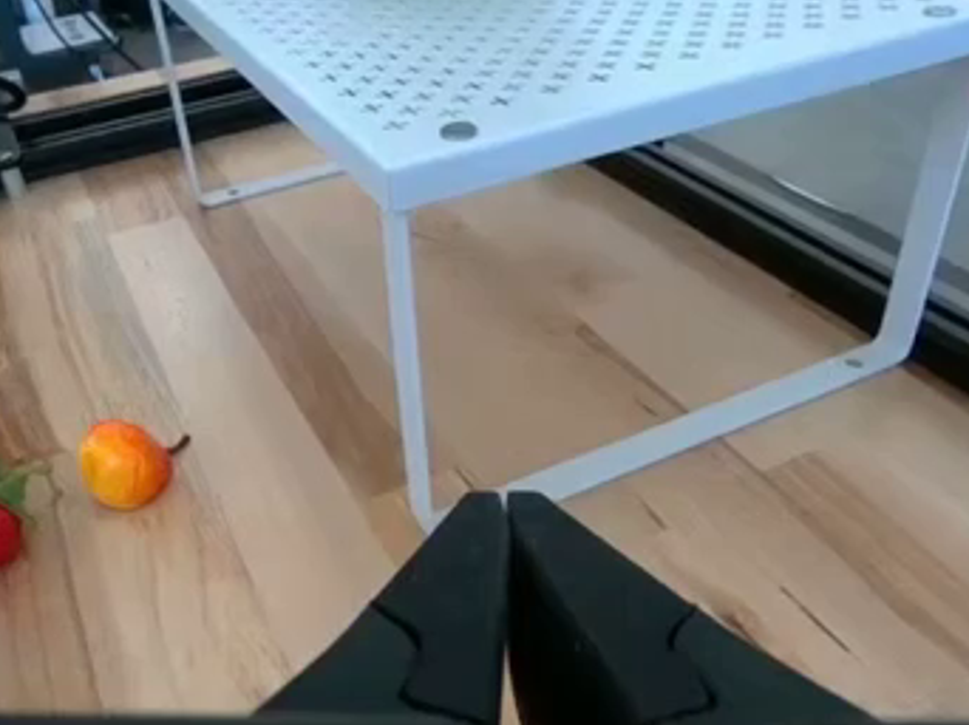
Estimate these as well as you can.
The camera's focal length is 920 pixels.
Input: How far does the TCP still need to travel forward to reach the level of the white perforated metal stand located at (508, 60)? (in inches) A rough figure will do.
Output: 8in or so.
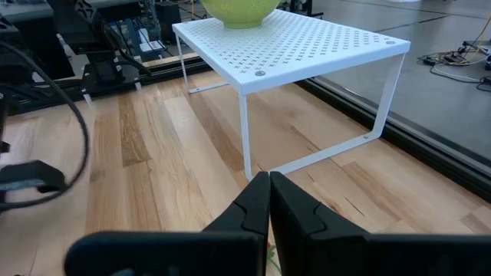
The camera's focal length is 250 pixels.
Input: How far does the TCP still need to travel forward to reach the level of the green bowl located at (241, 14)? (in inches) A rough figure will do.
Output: 13in or so.
